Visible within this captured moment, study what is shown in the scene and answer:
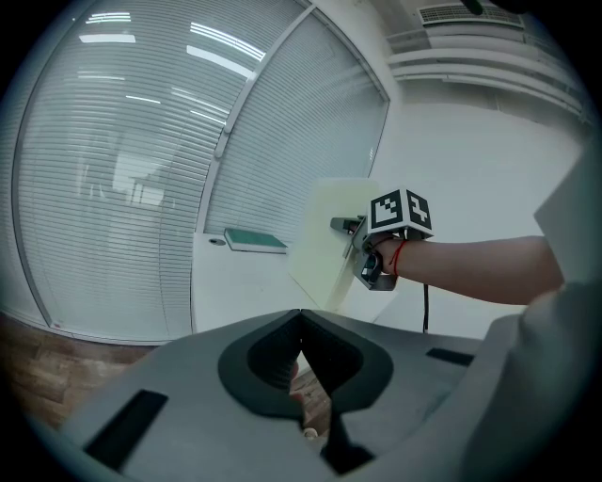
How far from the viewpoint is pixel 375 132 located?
0.978m

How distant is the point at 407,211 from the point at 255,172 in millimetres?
643

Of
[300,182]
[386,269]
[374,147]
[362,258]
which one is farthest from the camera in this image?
[374,147]

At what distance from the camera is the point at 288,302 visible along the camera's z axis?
1.083 feet

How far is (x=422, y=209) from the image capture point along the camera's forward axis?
0.171 m

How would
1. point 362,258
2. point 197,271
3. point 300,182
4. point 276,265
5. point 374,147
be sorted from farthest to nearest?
point 374,147
point 300,182
point 276,265
point 197,271
point 362,258

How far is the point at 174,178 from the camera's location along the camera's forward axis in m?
0.420

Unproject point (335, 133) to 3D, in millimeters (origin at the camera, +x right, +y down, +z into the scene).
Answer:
(219, -686, 769)

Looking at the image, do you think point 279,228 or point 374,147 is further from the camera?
point 374,147

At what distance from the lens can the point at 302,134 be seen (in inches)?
26.04

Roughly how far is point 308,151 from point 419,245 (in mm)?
764

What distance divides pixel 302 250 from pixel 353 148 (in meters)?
0.933

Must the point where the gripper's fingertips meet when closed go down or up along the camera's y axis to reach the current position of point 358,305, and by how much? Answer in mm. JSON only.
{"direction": "down", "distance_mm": 154}

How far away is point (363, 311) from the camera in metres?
0.382

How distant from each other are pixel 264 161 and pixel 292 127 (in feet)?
0.780

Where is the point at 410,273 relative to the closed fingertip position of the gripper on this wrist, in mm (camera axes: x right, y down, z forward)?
(146, -7, 59)

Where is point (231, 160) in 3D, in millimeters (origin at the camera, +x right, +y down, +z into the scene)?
(-301, -348, 535)

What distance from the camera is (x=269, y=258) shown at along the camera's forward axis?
0.549 metres

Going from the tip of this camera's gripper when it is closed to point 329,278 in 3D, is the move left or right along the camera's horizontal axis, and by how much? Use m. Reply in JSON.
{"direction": "right", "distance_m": 0.061}

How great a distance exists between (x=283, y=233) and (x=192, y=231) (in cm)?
48.4

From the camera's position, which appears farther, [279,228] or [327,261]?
[279,228]

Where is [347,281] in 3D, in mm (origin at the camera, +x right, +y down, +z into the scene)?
(110, 99, 320)

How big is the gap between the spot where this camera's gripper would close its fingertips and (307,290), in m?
0.293

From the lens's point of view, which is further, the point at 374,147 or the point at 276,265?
the point at 374,147

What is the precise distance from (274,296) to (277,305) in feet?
0.116

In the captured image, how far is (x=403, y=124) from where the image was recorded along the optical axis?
88.9cm

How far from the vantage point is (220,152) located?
0.468 meters
